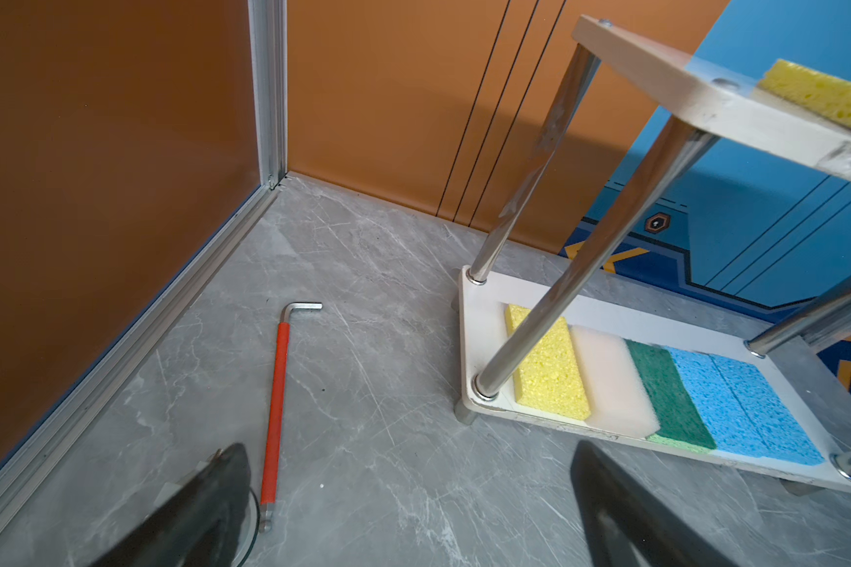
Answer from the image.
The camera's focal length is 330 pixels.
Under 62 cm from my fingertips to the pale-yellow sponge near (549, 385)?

Yes

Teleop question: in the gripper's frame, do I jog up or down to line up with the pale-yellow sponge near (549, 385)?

For pointing at the pale-yellow sponge near (549, 385), the required vertical shift in the end effector's frame is down.

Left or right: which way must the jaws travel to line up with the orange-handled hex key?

In this image, the orange-handled hex key sits on the gripper's left.

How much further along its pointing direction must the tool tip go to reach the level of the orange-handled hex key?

The fingertips would draw even with the orange-handled hex key after a forward move of 15.3 cm.

